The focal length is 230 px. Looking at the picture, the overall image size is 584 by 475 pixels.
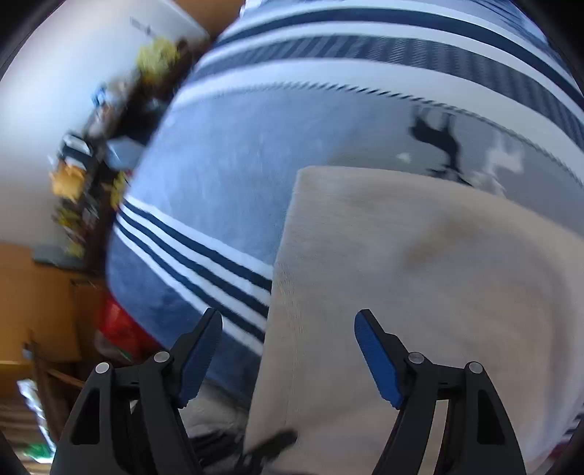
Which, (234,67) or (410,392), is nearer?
(410,392)

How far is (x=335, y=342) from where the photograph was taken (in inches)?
6.73

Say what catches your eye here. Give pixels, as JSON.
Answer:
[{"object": "cluttered dark shelf", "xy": [91, 164]}, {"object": "orange wall", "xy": [33, 300]}]

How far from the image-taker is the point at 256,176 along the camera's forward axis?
24.2 cm

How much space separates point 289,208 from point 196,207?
142mm

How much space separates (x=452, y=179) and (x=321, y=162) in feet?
0.41

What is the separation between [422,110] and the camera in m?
0.16

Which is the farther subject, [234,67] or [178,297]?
[234,67]

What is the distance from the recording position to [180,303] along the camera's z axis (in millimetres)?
265

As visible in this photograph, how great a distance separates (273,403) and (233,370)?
2.47 inches

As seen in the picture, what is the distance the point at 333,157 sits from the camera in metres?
0.20

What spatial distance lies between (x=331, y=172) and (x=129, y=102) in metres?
1.41

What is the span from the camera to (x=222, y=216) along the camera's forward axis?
0.26 metres

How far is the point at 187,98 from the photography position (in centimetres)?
39.6

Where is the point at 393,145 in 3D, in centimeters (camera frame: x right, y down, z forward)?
(9.4, -9.5, 16.9)

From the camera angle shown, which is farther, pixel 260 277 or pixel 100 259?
pixel 100 259

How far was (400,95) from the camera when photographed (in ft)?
0.56

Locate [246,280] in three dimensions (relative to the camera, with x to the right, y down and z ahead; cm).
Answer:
(-4.2, 2.9, 22.6)
